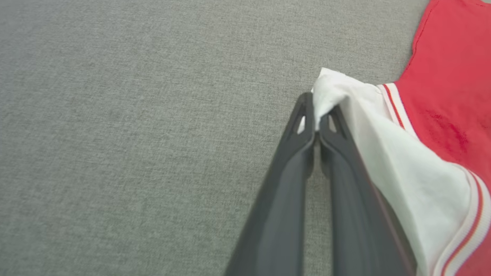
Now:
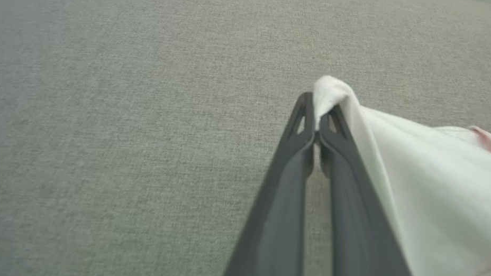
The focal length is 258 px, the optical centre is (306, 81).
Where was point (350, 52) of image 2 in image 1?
[365, 30]
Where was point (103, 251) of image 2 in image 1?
[161, 162]
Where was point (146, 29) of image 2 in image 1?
[189, 0]
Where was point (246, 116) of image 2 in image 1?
[275, 73]
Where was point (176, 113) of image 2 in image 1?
[217, 66]
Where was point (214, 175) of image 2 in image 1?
[248, 114]
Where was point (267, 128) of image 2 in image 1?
[292, 84]
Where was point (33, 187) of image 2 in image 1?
[103, 113]
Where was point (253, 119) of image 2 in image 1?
[280, 76]
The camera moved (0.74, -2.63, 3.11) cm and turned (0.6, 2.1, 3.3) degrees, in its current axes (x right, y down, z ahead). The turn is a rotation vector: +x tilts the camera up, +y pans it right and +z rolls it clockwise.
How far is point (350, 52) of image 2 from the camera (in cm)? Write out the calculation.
Same point in image 1: (365, 30)
Lens distortion: small
Corrected for the turn = (365, 30) rotated by (-0.6, -2.1, -3.3) degrees = (352, 30)
Disparity in y = 30 − 52 = -22 px
Pixels from centre = 30 − 81 = -51 px
Depth = (focal length × move down − pixels from centre × move ahead) / disparity = (258 × (-2.63) − (-51) × 3.11) / (-22) = (-678.54 − (-158.61)) / (-22) = -519.93 / (-22) = 23.6 cm
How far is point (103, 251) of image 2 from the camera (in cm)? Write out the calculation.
Same point in image 1: (161, 162)
Lens distortion: too large to triangulate
Depth by eye ≈ 11.7 cm
